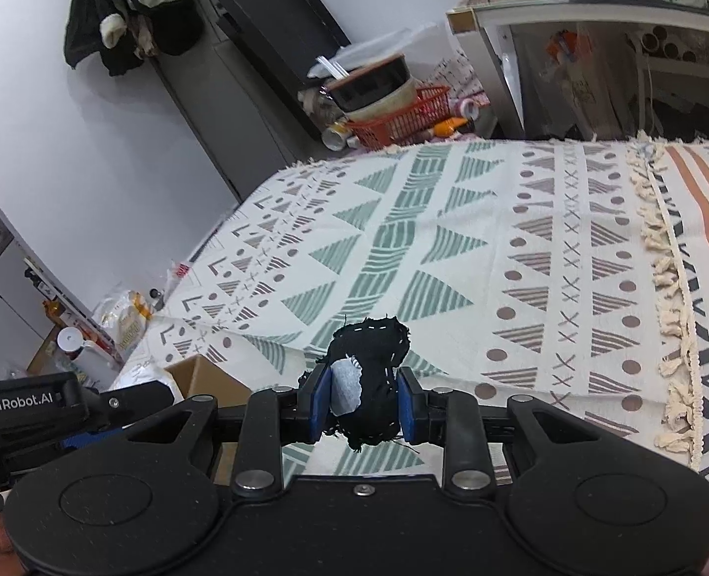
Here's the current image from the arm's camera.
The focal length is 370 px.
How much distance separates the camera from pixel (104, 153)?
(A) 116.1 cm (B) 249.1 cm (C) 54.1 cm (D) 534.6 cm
(A)

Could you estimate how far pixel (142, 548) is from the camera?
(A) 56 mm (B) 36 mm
(B)

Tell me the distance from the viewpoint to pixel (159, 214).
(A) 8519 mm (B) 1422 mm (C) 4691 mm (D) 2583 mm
(B)

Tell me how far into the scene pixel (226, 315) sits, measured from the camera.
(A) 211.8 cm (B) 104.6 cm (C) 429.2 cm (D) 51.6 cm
(D)

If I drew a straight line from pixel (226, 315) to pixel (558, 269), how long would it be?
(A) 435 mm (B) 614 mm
(A)

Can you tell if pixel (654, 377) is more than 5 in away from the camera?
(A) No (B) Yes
(B)

